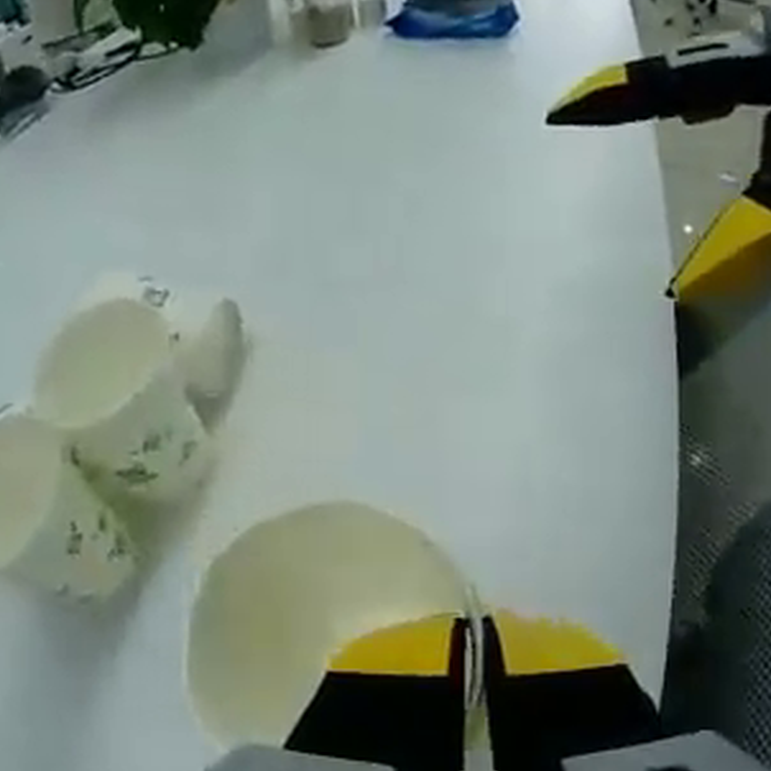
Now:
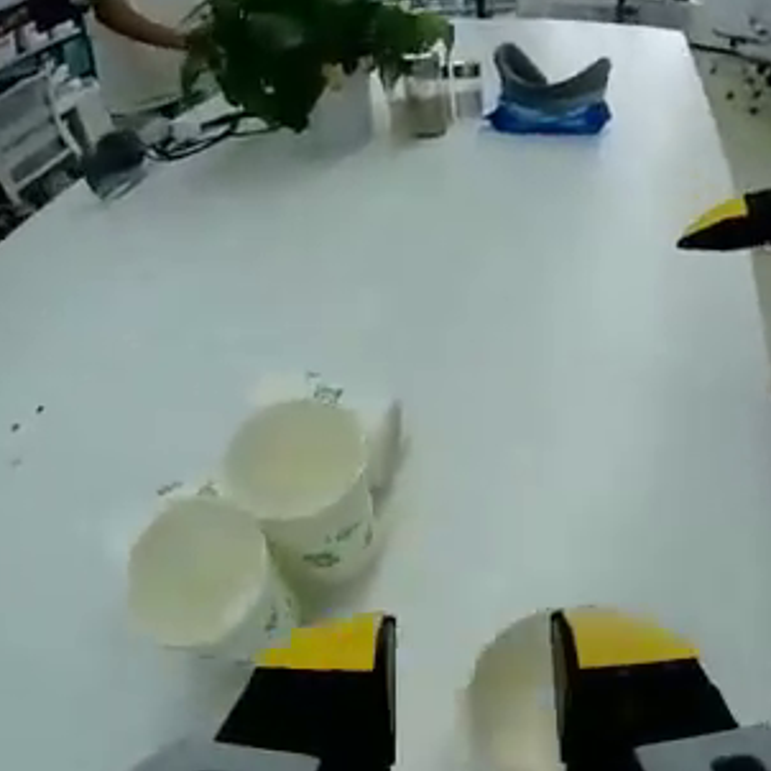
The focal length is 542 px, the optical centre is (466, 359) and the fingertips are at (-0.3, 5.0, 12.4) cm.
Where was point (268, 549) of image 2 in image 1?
[71, 463]
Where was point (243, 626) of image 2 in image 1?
[38, 547]
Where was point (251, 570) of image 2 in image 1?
[43, 485]
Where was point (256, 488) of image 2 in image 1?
[60, 398]
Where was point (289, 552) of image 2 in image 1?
[100, 468]
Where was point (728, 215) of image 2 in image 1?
[605, 85]
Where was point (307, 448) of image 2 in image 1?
[113, 350]
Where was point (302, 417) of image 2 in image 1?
[112, 318]
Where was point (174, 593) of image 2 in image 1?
out of view
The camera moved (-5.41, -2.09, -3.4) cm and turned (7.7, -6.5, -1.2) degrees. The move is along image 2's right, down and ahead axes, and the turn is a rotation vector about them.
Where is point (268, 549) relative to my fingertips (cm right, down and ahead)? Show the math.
In image 1: (71, 463)
Lens distortion: too large to triangulate
Estimated depth ≈ 21.1 cm
Right of the camera ≈ -8.5 cm
Down from the camera ≈ 8.1 cm
From the fingertips = (right, down, depth) − fingertips = (-8.5, 8.1, 21.1) − (-0.3, 5.0, 12.4) = (-8.2, 3.1, 8.7) cm
If I closed now, would that point be between the fingertips? no
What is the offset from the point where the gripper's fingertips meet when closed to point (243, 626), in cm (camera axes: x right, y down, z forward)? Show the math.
In image 1: (38, 547)
Lens distortion: too large to triangulate
Estimated depth ≈ 18.7 cm
Right of the camera ≈ -9.1 cm
Down from the camera ≈ 10.8 cm
From the fingertips = (right, down, depth) − fingertips = (-9.1, 10.8, 18.7) − (-0.3, 5.0, 12.4) = (-8.8, 5.8, 6.3) cm
If I closed now, would that point be between the fingertips? no
